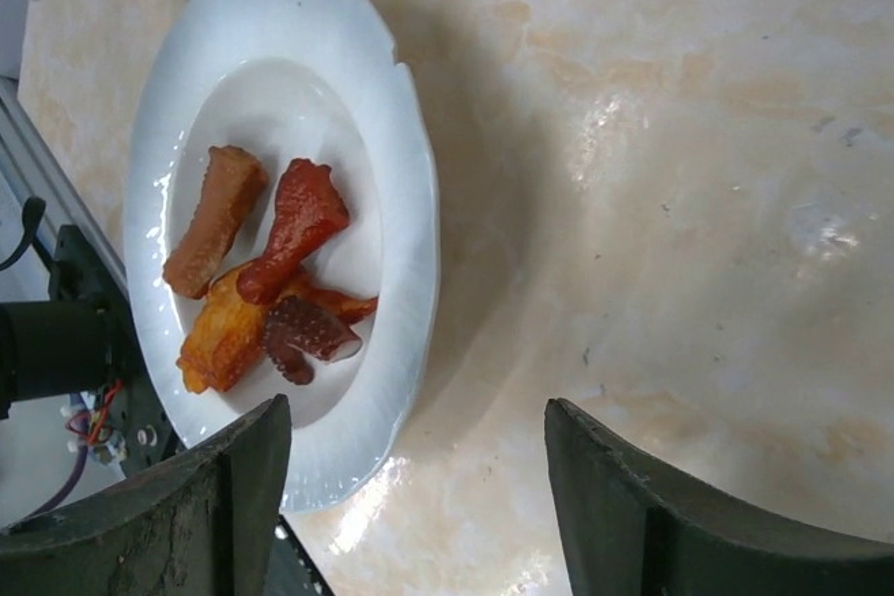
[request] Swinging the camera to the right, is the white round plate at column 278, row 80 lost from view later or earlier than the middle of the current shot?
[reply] earlier
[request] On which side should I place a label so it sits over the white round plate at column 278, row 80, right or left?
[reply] left
